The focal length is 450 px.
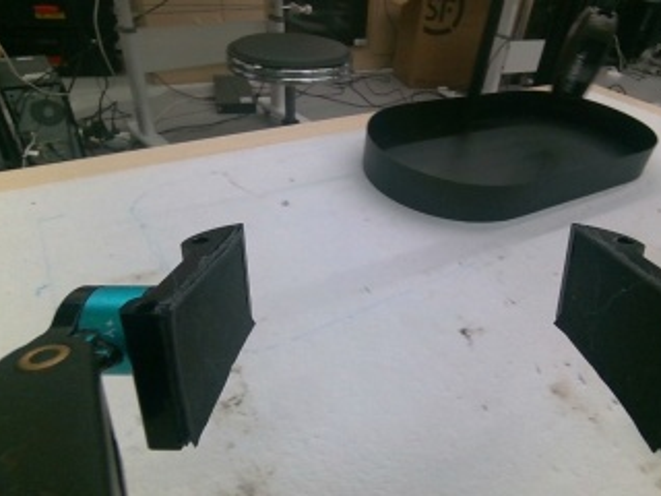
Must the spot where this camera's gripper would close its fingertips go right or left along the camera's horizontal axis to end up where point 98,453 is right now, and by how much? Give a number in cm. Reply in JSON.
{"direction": "left", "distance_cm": 4.3}

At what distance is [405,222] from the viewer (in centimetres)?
30.9

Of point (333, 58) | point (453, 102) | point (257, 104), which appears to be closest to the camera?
point (453, 102)

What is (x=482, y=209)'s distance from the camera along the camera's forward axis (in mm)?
306

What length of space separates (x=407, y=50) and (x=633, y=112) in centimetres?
217.6

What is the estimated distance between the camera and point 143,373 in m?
0.07

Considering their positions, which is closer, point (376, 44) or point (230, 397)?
point (230, 397)

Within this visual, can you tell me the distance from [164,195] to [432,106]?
25.2cm

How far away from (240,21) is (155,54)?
0.36m

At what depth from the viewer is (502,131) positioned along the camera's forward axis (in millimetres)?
455

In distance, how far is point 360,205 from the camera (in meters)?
0.33

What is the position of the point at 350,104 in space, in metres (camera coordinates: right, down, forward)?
(0.104, -0.728, 2.272)

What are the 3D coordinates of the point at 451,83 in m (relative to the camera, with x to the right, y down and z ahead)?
(0.707, -0.958, 2.562)

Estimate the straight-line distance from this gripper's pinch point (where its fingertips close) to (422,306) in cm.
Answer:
13.6

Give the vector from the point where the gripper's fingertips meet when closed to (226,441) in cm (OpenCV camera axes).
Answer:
(-5.9, 6.8, 6.7)

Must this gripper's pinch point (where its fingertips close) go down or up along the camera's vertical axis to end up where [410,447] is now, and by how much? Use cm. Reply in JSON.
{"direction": "down", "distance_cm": 7.3}

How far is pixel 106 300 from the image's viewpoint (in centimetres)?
8.0

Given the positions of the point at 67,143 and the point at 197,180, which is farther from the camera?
the point at 67,143

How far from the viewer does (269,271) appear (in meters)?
0.26

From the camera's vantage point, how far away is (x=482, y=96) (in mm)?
442

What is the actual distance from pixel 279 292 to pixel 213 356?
0.538ft

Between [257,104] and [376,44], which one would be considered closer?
[257,104]

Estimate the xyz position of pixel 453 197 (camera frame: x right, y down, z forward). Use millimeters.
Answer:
(85, -35, 303)

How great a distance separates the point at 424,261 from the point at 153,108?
2.11 meters

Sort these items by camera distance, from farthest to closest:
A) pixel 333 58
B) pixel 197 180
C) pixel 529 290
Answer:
pixel 333 58
pixel 197 180
pixel 529 290

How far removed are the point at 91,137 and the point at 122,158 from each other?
160.1cm

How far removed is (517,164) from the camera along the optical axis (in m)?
0.40
